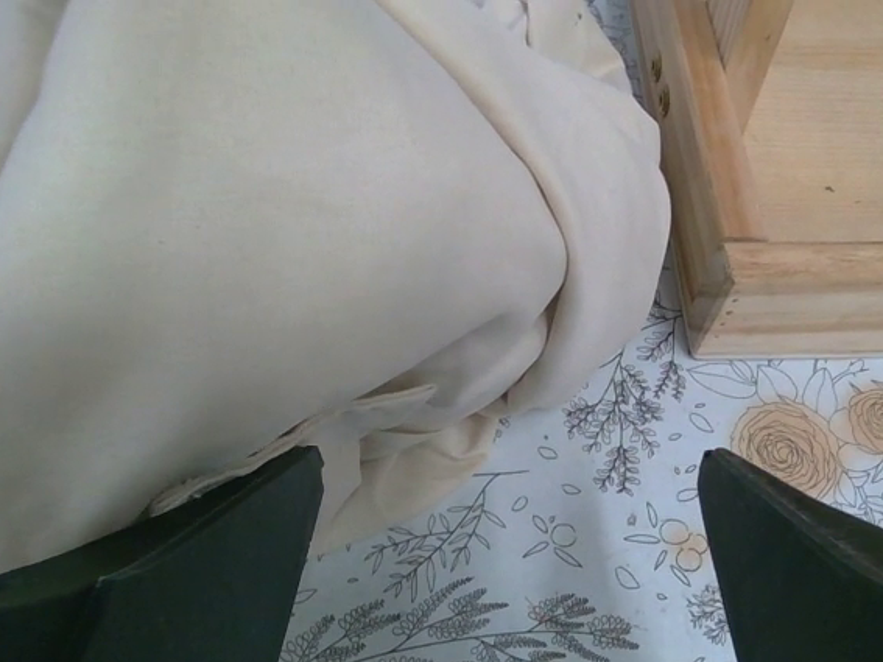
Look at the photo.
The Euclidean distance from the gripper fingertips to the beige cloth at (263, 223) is 7.6 cm.
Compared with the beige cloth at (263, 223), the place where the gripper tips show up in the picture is lower.
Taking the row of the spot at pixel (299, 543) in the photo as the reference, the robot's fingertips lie above it.
